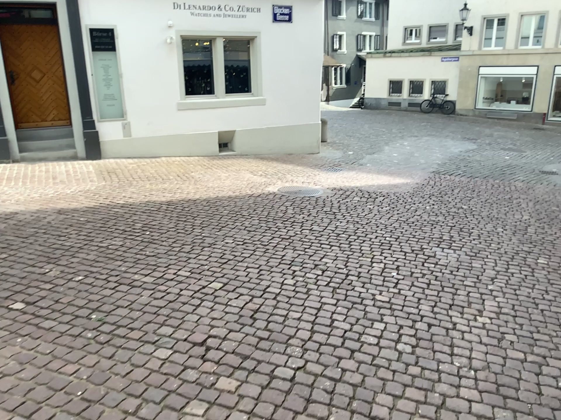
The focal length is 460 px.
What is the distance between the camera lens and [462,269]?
423cm

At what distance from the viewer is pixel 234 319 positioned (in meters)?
3.08

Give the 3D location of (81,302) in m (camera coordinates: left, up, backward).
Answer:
(1.34, -0.63, -3.20)

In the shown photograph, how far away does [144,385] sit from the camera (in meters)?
2.34

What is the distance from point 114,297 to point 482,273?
3.11 m

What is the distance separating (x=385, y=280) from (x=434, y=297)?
43 centimetres

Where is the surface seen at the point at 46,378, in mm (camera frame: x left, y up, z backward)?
(1160, -851, -2348)

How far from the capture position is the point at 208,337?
2.84 meters

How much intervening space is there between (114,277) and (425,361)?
93.3 inches

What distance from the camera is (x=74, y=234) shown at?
15.6ft

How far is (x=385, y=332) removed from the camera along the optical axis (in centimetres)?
299

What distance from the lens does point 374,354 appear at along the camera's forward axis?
274 centimetres

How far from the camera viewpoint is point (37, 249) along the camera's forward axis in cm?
425

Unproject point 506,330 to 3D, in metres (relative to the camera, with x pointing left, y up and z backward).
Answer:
(-1.54, -0.81, -3.12)

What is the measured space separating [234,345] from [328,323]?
678 millimetres

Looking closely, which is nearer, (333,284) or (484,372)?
(484,372)

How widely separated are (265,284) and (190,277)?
60cm

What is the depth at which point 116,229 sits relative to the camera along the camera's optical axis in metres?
4.95

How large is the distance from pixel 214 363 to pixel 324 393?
63cm
